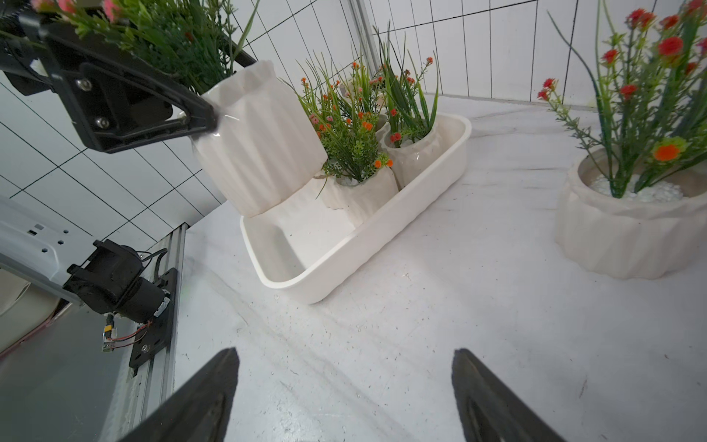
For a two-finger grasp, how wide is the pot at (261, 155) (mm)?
82 mm
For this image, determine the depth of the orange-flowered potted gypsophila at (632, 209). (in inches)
7 in
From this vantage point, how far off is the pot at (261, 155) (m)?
0.17 m
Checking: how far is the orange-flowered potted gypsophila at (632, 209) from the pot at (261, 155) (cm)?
27 cm
